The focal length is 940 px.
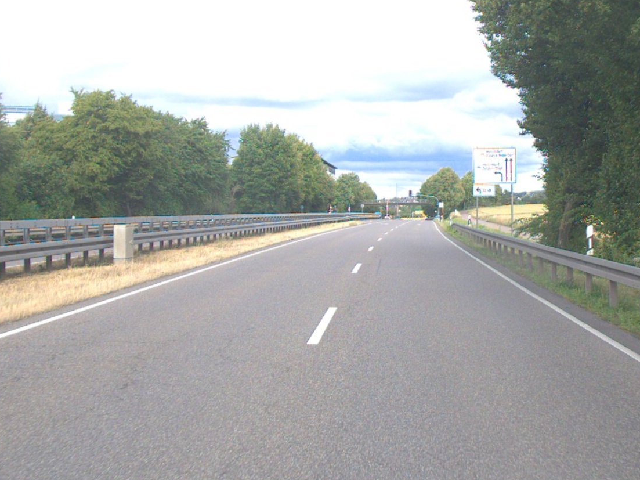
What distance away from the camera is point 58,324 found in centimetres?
1227

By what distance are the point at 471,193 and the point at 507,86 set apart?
1922 centimetres

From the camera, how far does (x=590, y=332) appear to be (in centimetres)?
1156

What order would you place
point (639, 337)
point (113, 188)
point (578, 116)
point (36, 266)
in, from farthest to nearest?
point (113, 188) → point (578, 116) → point (36, 266) → point (639, 337)

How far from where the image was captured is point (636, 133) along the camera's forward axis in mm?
20976

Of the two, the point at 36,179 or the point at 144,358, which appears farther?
the point at 36,179

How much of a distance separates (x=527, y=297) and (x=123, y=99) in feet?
183

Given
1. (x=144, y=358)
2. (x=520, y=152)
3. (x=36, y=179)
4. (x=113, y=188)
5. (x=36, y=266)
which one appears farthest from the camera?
(x=113, y=188)

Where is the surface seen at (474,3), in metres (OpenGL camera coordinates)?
(5.34, 7.83, -31.95)

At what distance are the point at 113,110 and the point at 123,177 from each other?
5.74 m

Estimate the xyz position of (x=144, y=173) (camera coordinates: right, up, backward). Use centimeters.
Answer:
(-1260, 463, -6927)

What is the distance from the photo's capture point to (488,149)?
53374 mm

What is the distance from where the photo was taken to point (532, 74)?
29.7 meters

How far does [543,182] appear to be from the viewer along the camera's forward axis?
37.5 metres

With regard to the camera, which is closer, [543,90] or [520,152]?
[543,90]

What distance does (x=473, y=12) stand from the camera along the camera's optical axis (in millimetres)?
32396

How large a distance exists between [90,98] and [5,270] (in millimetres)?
45646

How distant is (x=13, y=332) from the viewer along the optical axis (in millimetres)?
11611

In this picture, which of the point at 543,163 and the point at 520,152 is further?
the point at 520,152

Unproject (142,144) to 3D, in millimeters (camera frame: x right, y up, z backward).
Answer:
(-12690, 6529, -68646)

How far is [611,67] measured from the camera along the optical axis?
20013 mm

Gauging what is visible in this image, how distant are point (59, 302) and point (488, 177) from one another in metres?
41.4

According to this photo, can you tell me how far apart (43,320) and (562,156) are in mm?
26280
